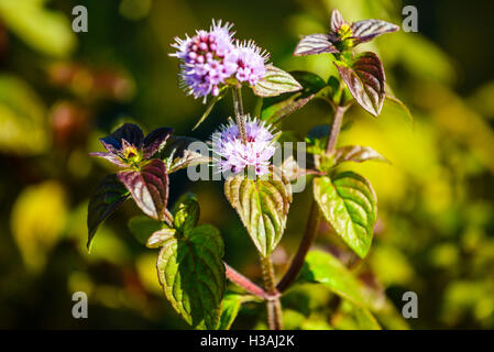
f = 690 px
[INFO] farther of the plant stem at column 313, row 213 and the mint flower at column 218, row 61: the plant stem
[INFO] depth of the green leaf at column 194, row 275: 8 inches
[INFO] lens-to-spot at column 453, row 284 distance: 12 inches
